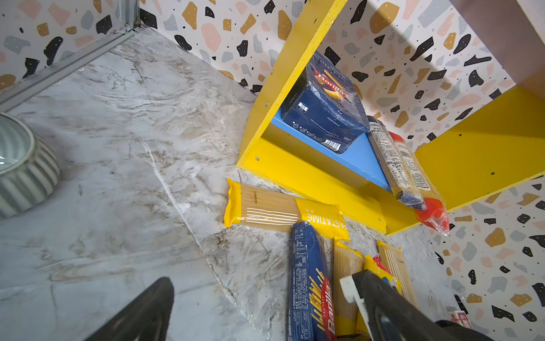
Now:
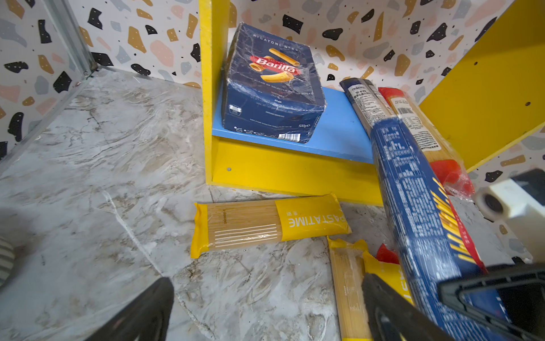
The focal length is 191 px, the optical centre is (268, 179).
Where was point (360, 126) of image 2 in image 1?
[374, 155]
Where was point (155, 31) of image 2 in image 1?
[212, 15]
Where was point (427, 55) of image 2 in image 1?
[421, 119]
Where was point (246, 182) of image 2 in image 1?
[271, 174]
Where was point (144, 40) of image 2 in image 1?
[199, 19]
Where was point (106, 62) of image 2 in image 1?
[150, 23]
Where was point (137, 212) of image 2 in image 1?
[174, 172]
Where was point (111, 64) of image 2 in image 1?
[155, 26]
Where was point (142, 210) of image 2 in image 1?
[179, 171]
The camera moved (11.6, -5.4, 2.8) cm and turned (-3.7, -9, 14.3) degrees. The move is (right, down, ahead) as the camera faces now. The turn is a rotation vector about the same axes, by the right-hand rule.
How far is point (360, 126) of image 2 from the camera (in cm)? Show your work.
Same point in image 1: (374, 155)
Lens distortion: small
With the camera's turn undone = (374, 155) rotated by (3.7, 9, -14.3) degrees = (407, 106)
Parallax in x = 407 − 360 = 47 px
Pixels from centre = 407 − 268 = 139 px
Depth = (focal length × move right − pixels from centre × move ahead) / parallax = (191 × 11.6 − 139 × 2.8) / 47 = (2215.6 − 389.2) / 47 = 1826.4 / 47 = 38.9 cm
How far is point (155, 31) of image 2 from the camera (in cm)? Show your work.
Same point in image 1: (212, 15)
Lens distortion: small, but non-square pixels can throw off triangulation
Depth by eye ≈ 48.3 cm
